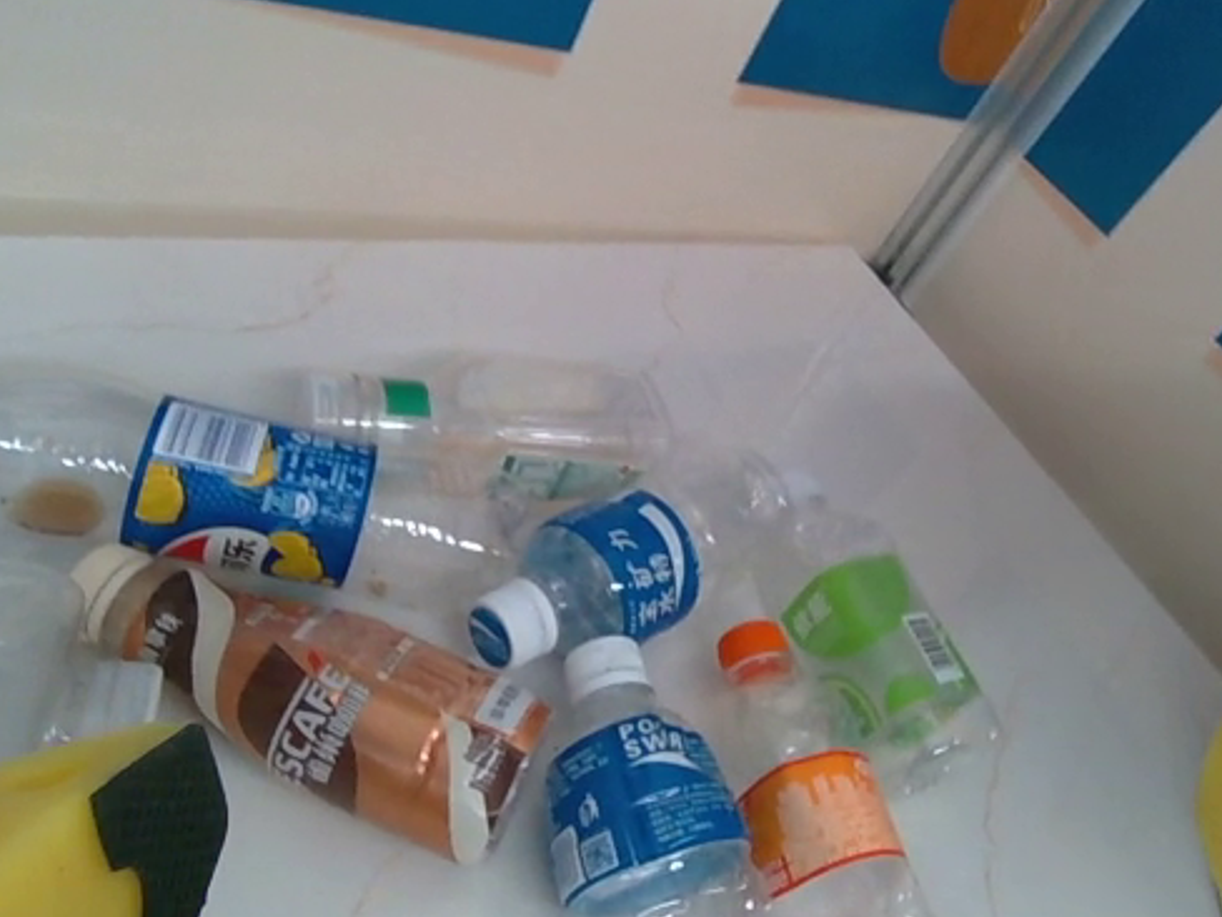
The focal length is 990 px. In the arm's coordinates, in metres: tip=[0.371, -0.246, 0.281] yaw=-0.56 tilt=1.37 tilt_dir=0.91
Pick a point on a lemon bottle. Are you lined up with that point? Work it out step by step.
Lemon bottle: pixel (264, 494)
Spot straight below the gripper: below the image
Offset right in the image ≈ -0.071 m
Offset up in the image ≈ 0.198 m
Image right, in the arm's axes = (cos(yaw), sin(yaw)) = (cos(-0.56), sin(-0.56)) = (0.847, -0.531)
Image up, in the arm's axes = (-sin(yaw), cos(yaw)) = (0.531, 0.847)
Move = offset right * image right + offset up * image up = -0.071 * (0.847, -0.531) + 0.198 * (0.531, 0.847) = (0.045, 0.205) m
New position = tip + move = (0.371, -0.246) + (0.045, 0.205) = (0.416, -0.041) m
Length of the move = sqrt(0.045^2 + 0.205^2) = 0.210 m
Lined up (within 0.02 m)? 0.210 >= 0.02, so no
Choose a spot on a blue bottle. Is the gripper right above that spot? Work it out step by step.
Blue bottle: pixel (639, 795)
Spot straight below the gripper: below the image
Offset right in the image ≈ 0.076 m
Offset up in the image ≈ 0.122 m
Image right, in the arm's axes = (cos(yaw), sin(yaw)) = (cos(-0.56), sin(-0.56)) = (0.847, -0.531)
Image up, in the arm's axes = (-sin(yaw), cos(yaw)) = (0.531, 0.847)
Move = offset right * image right + offset up * image up = 0.076 * (0.847, -0.531) + 0.122 * (0.531, 0.847) = (0.129, 0.063) m
New position = tip + move = (0.371, -0.246) + (0.129, 0.063) = (0.500, -0.183) m
Length of the move = sqrt(0.129^2 + 0.063^2) = 0.144 m
Lined up (within 0.02 m)? 0.144 >= 0.02, so no
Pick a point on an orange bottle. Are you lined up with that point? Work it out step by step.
Orange bottle: pixel (815, 820)
Spot straight below the gripper: below the image
Offset right in the image ≈ 0.146 m
Offset up in the image ≈ 0.133 m
Image right, in the arm's axes = (cos(yaw), sin(yaw)) = (cos(-0.56), sin(-0.56)) = (0.847, -0.531)
Image up, in the arm's axes = (-sin(yaw), cos(yaw)) = (0.531, 0.847)
Move = offset right * image right + offset up * image up = 0.146 * (0.847, -0.531) + 0.133 * (0.531, 0.847) = (0.194, 0.035) m
New position = tip + move = (0.371, -0.246) + (0.194, 0.035) = (0.565, -0.211) m
Length of the move = sqrt(0.194^2 + 0.035^2) = 0.197 m
Lined up (within 0.02 m)? 0.197 >= 0.02, so no
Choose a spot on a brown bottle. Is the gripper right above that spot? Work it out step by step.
Brown bottle: pixel (364, 720)
Spot straight below the gripper: below the image
Offset right in the image ≈ -0.015 m
Offset up in the image ≈ 0.126 m
Image right, in the arm's axes = (cos(yaw), sin(yaw)) = (cos(-0.56), sin(-0.56)) = (0.847, -0.531)
Image up, in the arm's axes = (-sin(yaw), cos(yaw)) = (0.531, 0.847)
Move = offset right * image right + offset up * image up = -0.015 * (0.847, -0.531) + 0.126 * (0.531, 0.847) = (0.054, 0.115) m
New position = tip + move = (0.371, -0.246) + (0.054, 0.115) = (0.425, -0.131) m
Length of the move = sqrt(0.054^2 + 0.115^2) = 0.127 m
Lined up (within 0.02 m)? 0.127 >= 0.02, so no
